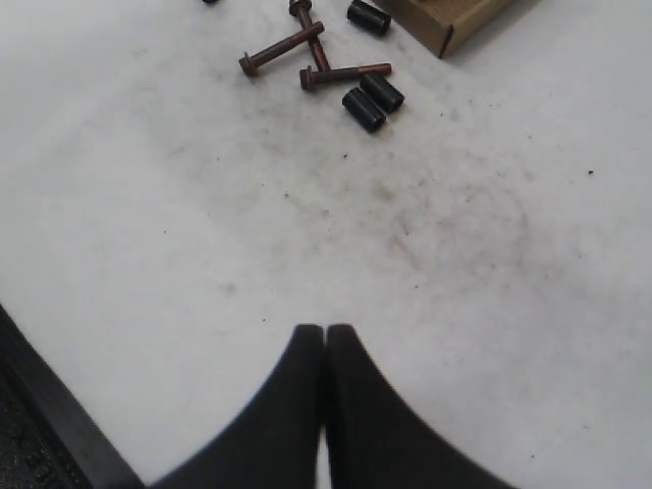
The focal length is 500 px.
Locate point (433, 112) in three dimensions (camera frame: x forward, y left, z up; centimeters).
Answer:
(39.6, -8.5, 8.7)

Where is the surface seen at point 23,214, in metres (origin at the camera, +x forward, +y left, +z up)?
(0.381, 0.228, 0.006)

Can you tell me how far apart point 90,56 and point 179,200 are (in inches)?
6.17

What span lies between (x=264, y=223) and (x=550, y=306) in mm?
210

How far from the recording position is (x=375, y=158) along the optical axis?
1.266 feet

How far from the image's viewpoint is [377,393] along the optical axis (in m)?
0.086

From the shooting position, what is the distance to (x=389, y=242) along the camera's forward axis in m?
0.364

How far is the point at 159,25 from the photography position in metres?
0.432

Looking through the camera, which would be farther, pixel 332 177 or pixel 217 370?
pixel 332 177

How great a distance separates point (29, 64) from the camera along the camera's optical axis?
1.392 ft

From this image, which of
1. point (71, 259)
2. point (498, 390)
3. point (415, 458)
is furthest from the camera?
point (71, 259)

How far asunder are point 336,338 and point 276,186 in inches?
11.05

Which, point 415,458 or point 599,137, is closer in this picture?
point 415,458

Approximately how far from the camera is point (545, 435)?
0.320 metres

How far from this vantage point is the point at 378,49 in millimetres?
417

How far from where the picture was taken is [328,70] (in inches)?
15.82

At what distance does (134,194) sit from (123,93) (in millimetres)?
91

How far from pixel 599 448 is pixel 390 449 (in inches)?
12.40

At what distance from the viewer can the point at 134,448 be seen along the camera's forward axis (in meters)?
0.327

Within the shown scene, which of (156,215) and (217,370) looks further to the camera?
(156,215)

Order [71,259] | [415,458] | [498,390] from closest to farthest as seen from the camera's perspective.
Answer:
1. [415,458]
2. [498,390]
3. [71,259]

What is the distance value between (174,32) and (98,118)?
99mm

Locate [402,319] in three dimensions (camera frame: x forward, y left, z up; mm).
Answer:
(346, -53, -67)
